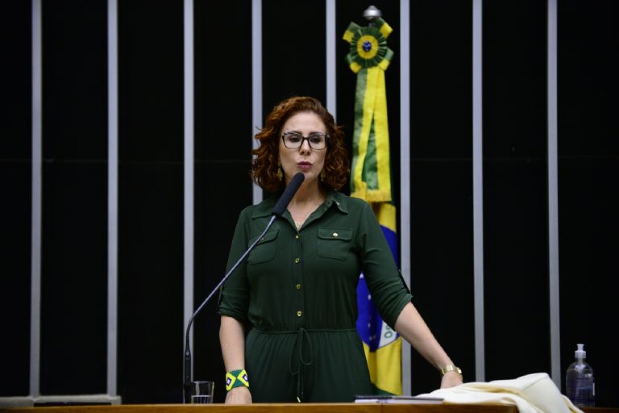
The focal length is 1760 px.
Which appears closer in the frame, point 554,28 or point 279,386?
point 279,386

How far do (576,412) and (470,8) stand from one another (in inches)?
240

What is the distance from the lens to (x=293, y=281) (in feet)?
16.4

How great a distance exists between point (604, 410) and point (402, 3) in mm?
5881

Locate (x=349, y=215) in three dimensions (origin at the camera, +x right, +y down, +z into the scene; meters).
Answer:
(0.12, 0.03, 5.13)

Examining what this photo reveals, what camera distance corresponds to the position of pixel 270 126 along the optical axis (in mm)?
5250

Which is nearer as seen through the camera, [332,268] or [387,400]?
[387,400]

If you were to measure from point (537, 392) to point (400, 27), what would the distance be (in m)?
6.02

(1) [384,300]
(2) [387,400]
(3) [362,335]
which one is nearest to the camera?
(2) [387,400]

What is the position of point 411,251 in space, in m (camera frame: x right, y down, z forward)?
(0.56, 0.24, 9.62)

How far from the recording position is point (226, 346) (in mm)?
4980

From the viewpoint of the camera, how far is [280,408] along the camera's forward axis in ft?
11.6

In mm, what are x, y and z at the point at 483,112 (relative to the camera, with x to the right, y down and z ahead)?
(950, -514, 9602)

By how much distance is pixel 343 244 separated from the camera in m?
5.04

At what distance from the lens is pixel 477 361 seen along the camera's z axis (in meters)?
9.28

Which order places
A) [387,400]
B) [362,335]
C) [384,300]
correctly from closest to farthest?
1. [387,400]
2. [384,300]
3. [362,335]

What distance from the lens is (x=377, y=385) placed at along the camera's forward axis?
8.83m

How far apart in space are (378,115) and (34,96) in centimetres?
187

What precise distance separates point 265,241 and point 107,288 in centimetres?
450

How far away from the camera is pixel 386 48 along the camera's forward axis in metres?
9.03

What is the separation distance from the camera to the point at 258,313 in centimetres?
501

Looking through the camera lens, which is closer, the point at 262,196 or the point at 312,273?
the point at 312,273

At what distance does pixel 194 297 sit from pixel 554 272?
1.93 m
